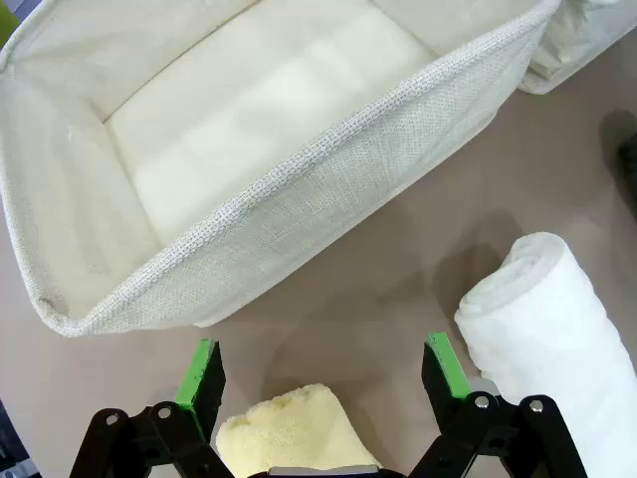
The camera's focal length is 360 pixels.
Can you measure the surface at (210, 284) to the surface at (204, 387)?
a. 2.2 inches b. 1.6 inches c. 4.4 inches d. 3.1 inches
a.

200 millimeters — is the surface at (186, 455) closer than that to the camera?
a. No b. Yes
b.

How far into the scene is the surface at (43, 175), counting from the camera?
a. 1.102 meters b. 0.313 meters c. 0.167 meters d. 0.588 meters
c.

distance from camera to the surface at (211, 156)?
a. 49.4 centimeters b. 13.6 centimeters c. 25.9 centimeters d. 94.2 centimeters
c.

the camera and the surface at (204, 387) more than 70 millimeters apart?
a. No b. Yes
b.

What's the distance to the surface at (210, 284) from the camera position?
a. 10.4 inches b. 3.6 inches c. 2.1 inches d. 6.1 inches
d.

